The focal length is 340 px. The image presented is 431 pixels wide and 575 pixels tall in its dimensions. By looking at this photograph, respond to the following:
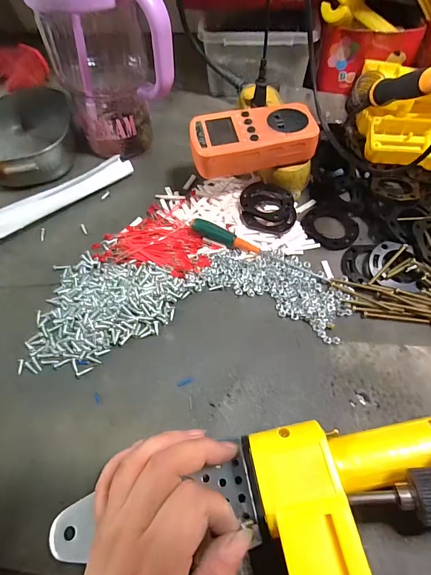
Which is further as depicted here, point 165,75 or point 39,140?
point 39,140

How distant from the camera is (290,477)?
19.9cm

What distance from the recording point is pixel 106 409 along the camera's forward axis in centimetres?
27.4

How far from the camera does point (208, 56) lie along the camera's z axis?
1.572 feet

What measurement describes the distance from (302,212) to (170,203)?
15.2 cm

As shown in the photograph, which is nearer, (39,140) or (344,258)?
(344,258)

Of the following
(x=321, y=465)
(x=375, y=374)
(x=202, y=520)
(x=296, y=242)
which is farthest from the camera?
(x=296, y=242)

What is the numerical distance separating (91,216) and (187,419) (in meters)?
0.25

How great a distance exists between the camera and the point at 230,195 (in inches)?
15.15

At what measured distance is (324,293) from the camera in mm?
320

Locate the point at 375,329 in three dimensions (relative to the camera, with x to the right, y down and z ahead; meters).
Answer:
(0.142, 0.037, 0.299)

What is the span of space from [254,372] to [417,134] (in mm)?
336

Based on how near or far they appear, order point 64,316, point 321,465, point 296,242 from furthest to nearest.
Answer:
point 296,242 > point 64,316 > point 321,465

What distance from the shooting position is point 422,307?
11.85 inches

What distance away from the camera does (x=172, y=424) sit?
0.26m

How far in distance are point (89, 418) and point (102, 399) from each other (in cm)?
1.7

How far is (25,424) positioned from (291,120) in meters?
0.37

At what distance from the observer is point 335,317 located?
0.31 metres

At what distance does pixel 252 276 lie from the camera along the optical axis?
0.33 metres

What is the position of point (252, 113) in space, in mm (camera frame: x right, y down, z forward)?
(39, -184, 356)

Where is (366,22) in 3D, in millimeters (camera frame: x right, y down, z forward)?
(208, -364, 463)

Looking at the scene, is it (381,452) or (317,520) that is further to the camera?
(381,452)

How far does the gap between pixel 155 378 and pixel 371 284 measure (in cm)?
21.6
